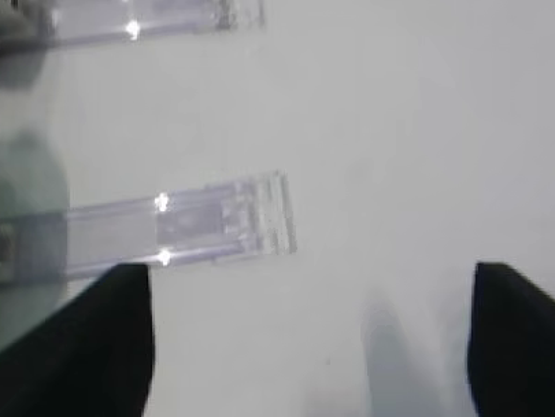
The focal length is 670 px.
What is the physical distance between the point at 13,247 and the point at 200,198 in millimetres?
88

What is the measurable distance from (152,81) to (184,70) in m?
0.017

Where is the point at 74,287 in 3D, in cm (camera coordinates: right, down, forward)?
(-9.2, 3.5, 31.3)

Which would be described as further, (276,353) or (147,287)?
(276,353)

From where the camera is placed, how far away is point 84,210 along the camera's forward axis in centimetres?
32.3

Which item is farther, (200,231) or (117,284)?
(200,231)

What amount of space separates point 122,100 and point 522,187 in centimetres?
20.0

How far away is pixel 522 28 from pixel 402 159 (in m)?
0.095

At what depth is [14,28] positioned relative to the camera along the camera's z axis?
342mm

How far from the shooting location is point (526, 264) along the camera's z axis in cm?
29.4

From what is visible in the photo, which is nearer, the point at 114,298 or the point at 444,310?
the point at 114,298

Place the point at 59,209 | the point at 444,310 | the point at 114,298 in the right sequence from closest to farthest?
the point at 114,298, the point at 444,310, the point at 59,209

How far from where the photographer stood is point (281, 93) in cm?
33.2

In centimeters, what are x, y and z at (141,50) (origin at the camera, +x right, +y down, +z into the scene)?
(-7.0, -8.2, 34.8)

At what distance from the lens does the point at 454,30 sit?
332 millimetres

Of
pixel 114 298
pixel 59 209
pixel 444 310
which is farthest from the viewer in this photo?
pixel 59 209

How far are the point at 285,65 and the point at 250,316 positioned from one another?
127 millimetres

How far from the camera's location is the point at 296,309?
11.75 inches

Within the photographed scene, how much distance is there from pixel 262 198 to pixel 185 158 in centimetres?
4.4

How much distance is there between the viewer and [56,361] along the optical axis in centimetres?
8.7

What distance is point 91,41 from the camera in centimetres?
35.2

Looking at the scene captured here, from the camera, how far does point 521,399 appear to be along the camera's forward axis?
9.7 cm

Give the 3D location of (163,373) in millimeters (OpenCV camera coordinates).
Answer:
(-49, 71, 297)
